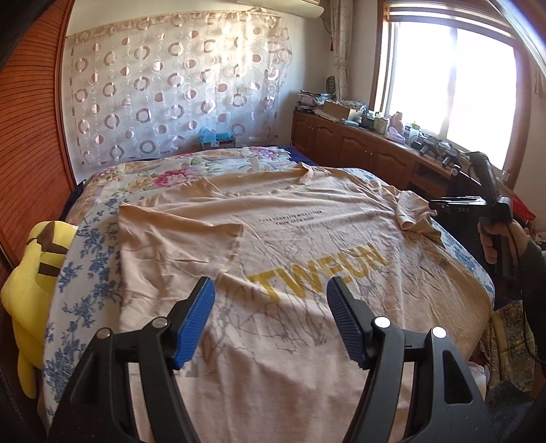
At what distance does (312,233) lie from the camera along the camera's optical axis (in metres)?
0.29

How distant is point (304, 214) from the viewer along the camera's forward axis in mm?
325

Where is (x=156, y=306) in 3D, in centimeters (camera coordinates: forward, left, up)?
(16.9, 11.0, -7.6)

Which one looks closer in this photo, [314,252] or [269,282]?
[269,282]

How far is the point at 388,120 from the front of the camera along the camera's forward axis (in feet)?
4.62

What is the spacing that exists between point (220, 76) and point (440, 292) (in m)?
2.16

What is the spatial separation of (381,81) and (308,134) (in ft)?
3.19

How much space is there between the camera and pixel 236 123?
6.313 feet

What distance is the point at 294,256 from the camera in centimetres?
25.1

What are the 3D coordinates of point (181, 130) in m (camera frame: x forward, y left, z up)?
(1.730, 0.858, 0.917)

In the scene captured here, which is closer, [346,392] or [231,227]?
[346,392]

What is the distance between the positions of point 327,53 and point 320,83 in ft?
1.41

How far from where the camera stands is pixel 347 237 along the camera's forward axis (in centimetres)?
28.9

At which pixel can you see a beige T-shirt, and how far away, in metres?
(307, 239), 0.279 metres

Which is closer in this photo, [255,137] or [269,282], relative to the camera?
[269,282]

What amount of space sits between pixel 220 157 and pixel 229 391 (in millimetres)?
1320

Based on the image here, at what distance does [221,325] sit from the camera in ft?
0.56

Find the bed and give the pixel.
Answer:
(85, 283)

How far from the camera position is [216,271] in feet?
0.71
